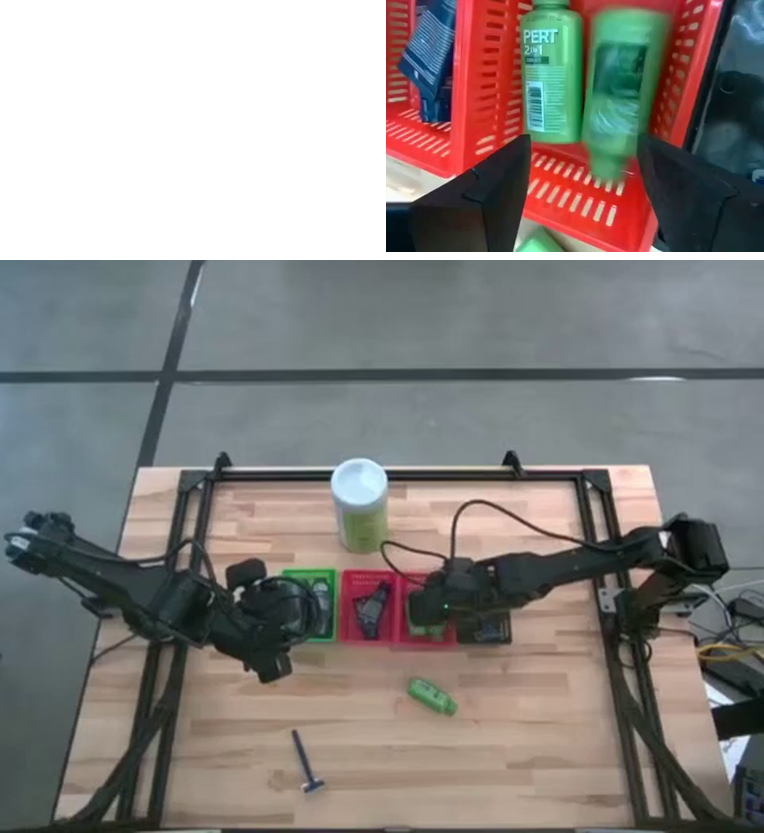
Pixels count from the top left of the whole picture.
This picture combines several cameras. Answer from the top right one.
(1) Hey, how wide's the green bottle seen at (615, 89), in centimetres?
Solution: 3.5 cm
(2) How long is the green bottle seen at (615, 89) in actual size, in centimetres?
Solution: 10.4 cm
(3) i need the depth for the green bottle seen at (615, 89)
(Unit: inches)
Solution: 5.5 in
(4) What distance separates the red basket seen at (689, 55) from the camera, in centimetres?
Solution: 10.7 cm
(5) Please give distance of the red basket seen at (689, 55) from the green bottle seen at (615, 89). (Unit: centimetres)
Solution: 4.3 cm
